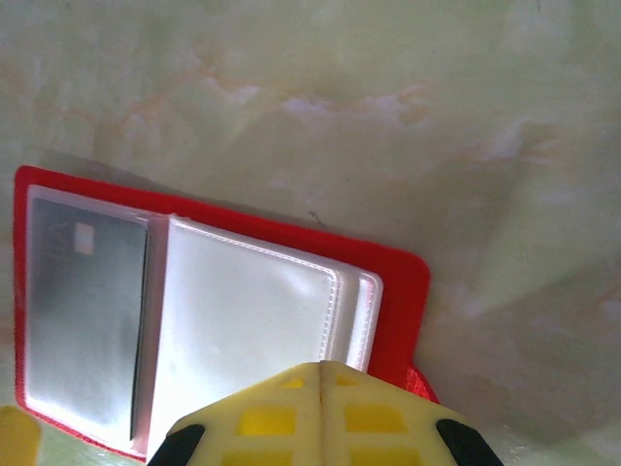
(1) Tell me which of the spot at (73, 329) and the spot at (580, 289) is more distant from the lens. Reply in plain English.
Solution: Probably the spot at (73, 329).
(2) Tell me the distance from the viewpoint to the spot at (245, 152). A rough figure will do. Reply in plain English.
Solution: It's about 12 cm away.
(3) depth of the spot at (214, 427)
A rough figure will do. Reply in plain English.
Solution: About 6 cm from the camera.
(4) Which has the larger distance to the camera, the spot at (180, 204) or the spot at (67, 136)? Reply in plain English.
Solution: The spot at (67, 136) sits farther back.
